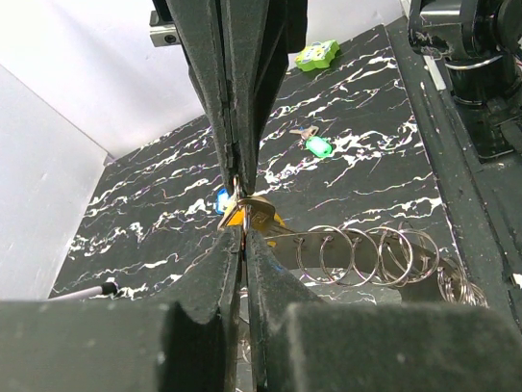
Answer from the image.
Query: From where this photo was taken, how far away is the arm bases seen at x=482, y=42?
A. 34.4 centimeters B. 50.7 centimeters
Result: A.
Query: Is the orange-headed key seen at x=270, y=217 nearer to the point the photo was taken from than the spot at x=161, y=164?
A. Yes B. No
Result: A.
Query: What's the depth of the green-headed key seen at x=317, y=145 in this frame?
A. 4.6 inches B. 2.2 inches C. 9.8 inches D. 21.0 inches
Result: D.
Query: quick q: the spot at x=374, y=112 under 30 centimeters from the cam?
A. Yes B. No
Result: B.
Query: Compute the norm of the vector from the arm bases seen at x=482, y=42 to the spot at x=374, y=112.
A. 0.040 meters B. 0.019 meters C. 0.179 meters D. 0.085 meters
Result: C.
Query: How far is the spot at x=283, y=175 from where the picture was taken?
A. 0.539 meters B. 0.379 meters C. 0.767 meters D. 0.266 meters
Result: A.
